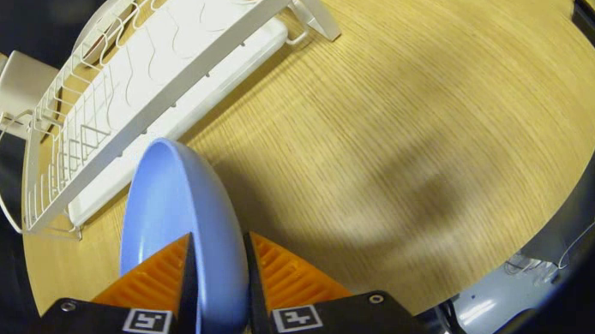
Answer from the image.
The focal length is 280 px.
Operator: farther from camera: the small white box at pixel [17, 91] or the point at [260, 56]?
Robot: The small white box at pixel [17, 91] lies farther out.
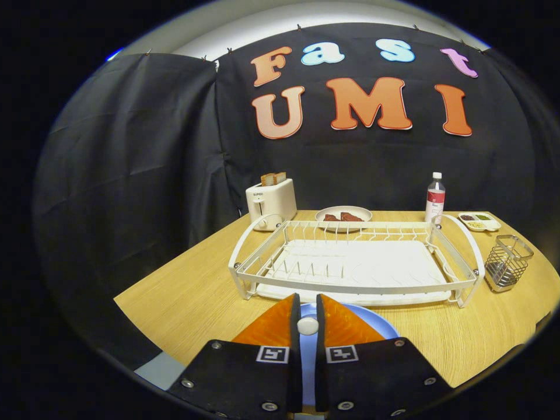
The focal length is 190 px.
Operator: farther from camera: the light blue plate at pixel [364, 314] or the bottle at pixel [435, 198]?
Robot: The bottle lies farther out.
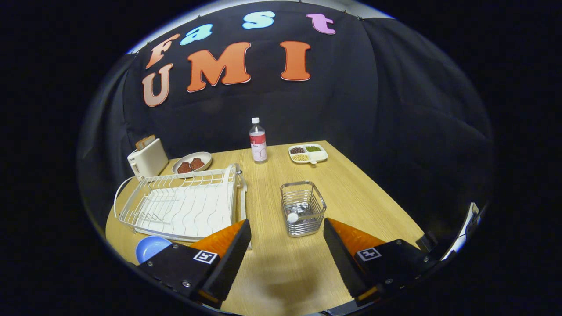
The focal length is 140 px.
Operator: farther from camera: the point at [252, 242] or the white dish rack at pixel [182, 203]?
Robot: The white dish rack at pixel [182, 203] lies farther out.
